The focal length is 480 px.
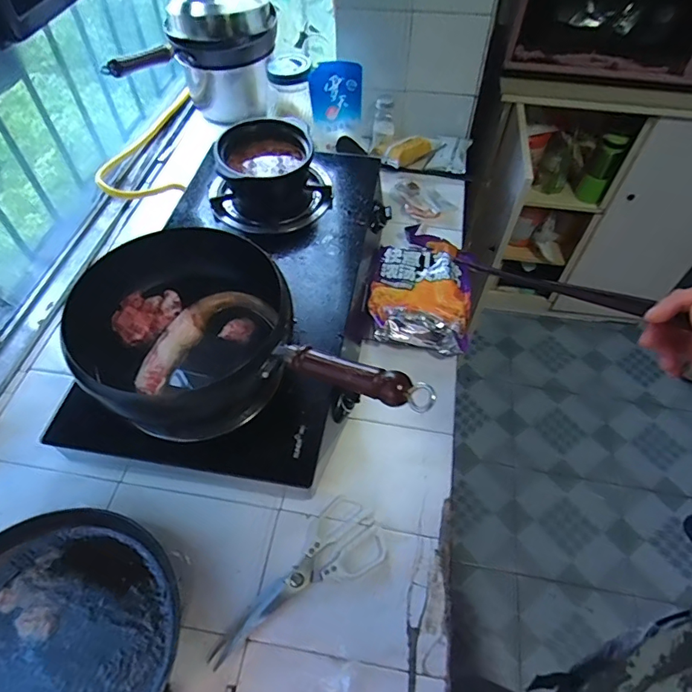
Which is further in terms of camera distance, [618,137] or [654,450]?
[654,450]

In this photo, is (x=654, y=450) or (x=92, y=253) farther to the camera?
(x=654, y=450)

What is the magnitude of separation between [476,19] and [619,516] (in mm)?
1280

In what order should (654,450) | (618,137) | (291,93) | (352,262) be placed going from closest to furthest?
(352,262) < (291,93) < (618,137) < (654,450)

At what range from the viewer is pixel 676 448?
4.741 feet

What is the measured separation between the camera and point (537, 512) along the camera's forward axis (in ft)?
4.405

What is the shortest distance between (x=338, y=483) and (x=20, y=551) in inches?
15.33

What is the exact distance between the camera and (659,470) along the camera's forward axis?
1.424 meters

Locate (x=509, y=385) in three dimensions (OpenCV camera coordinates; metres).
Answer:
(0.536, 0.129, 1.575)

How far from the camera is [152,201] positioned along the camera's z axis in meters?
0.949

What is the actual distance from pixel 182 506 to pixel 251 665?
0.207m

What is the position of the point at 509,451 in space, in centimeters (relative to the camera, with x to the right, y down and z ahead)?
(49.0, 31.7, 143.9)

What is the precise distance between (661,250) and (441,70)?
1.025 metres

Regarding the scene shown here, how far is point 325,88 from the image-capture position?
0.988 meters

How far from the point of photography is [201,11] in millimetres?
998

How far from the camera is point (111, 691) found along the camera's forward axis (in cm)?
50.0

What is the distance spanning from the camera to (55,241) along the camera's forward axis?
900 mm

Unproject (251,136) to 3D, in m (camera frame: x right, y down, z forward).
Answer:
(-0.168, -0.372, 0.855)

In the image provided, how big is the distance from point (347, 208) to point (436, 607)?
0.647 m

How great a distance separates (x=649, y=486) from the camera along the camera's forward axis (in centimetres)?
139.9

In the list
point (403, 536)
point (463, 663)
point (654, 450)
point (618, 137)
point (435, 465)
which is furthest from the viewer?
point (654, 450)

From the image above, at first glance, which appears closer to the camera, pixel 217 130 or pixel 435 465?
pixel 435 465

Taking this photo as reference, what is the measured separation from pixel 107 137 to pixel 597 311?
160.1cm
